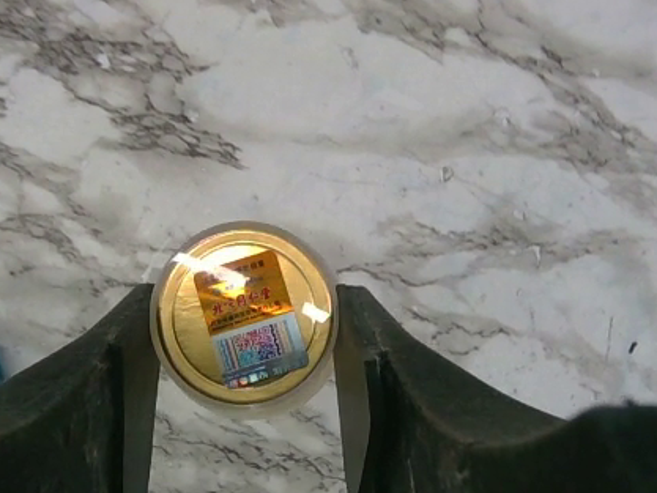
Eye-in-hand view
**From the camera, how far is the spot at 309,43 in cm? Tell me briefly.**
Its depth is about 32.2 cm.

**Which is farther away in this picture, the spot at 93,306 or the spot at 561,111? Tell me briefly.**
The spot at 561,111 is farther.

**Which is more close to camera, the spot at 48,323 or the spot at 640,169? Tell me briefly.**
The spot at 48,323 is closer to the camera.

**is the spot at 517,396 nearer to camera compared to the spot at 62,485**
no

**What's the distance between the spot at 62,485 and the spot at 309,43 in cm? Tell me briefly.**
Close to 28.5 cm.

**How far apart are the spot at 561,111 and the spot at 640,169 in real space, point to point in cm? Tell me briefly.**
I'd say 5.0 cm.

